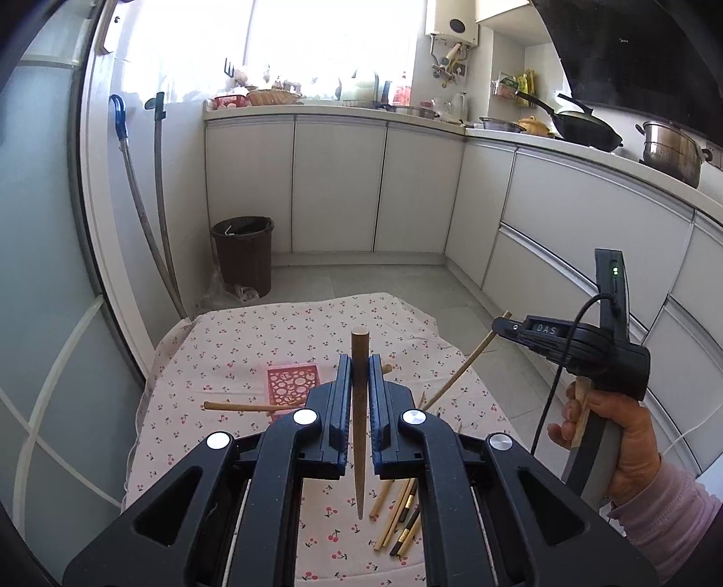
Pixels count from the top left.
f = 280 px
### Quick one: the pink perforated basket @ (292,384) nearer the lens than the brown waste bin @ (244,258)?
Yes

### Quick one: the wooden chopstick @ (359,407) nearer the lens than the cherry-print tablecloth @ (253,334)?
Yes

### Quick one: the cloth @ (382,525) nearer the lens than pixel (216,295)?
Yes

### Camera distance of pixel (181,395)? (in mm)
About 388 mm

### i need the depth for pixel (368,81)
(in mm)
About 1247 mm

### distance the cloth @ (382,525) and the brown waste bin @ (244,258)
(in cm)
About 96.4 cm

